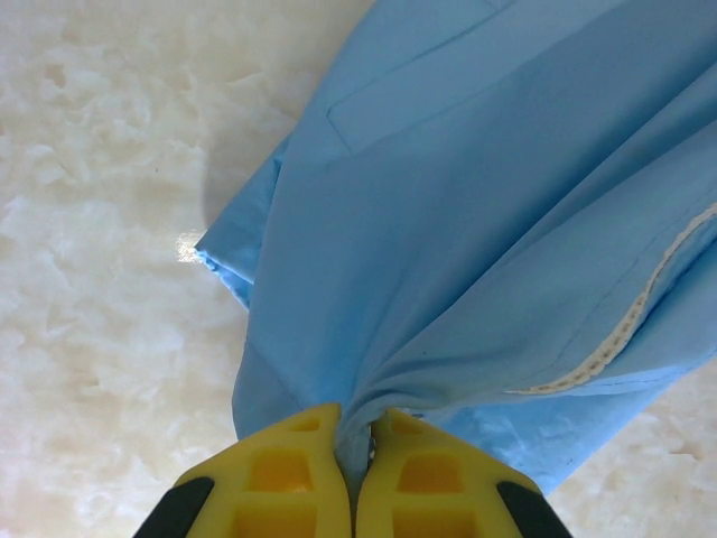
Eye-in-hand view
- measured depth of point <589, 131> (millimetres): 240
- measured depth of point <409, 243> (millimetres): 252
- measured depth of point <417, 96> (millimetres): 257
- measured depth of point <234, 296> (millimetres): 273
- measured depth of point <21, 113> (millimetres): 251
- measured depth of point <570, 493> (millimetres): 310
